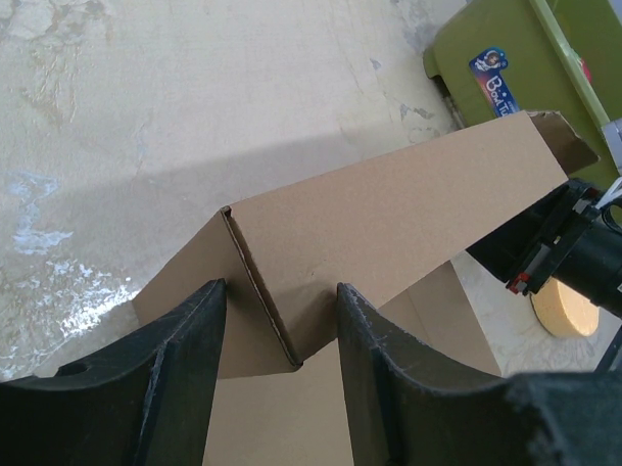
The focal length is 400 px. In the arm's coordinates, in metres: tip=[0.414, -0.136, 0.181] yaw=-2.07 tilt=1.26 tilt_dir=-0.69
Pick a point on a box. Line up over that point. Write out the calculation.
Box: at (371, 225)
Where the gripper would land: (279, 289)
Error right in the picture ≈ 0.038 m
Error up in the picture ≈ 0.030 m
Picture right, in the arm's axes = (cos(yaw), sin(yaw)) = (cos(-2.07), sin(-2.07)) = (-0.479, -0.878)
Picture up, in the arm's axes = (-sin(yaw), cos(yaw)) = (0.878, -0.479)
Move = error right * picture right + error up * picture up = 0.038 * (-0.479, -0.878) + 0.030 * (0.878, -0.479) = (0.008, -0.048) m
New position = tip + move = (0.414, -0.136) + (0.008, -0.048) = (0.422, -0.184) m
Distance to move = sqrt(0.008^2 + (-0.048)^2) = 0.049 m
Lined up before the move (within 0.02 m)? 0.049 >= 0.02, so no
